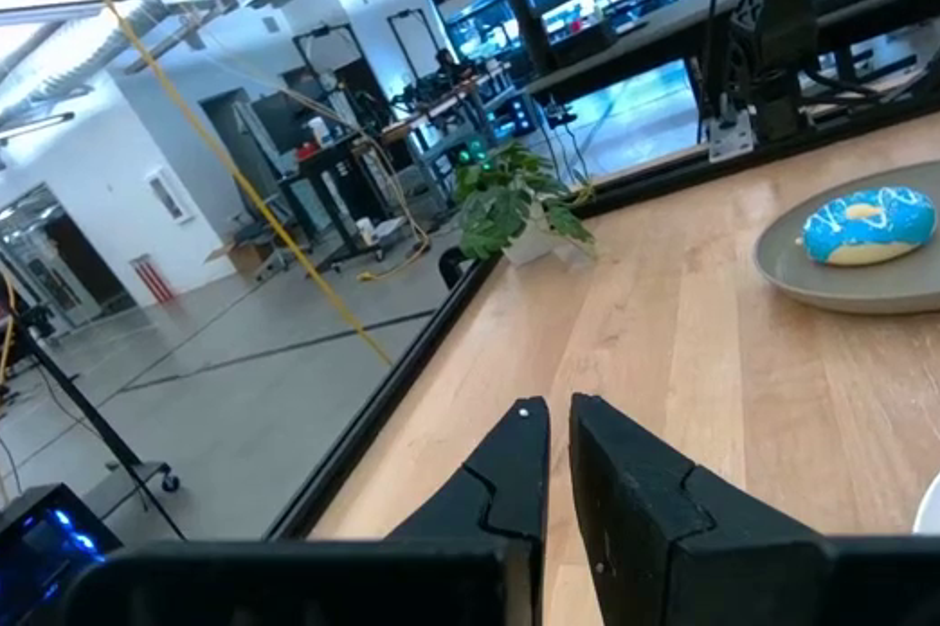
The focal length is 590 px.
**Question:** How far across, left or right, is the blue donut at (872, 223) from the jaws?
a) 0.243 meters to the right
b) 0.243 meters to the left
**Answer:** a

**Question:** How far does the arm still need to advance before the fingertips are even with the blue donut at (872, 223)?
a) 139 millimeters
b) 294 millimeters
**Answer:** b

